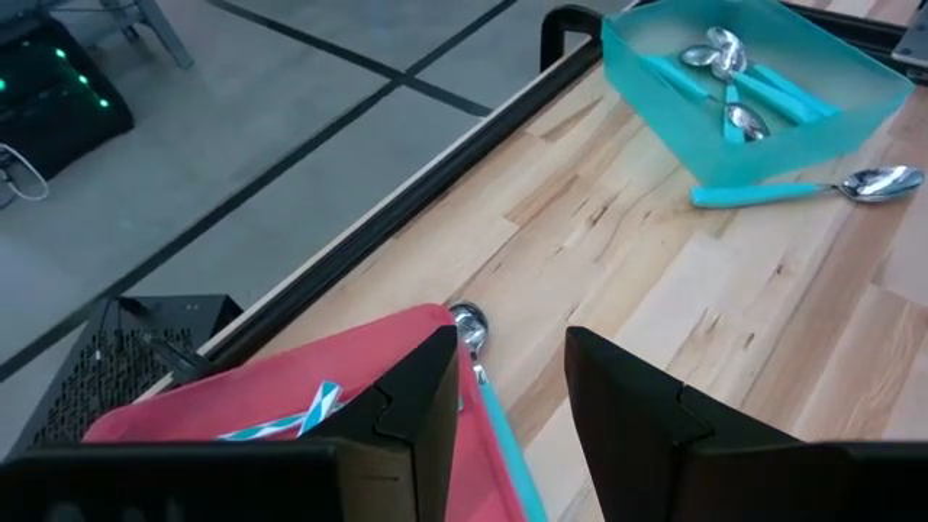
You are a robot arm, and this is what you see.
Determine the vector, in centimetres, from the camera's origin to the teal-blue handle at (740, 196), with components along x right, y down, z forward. (24.9, -6.3, 42.8)
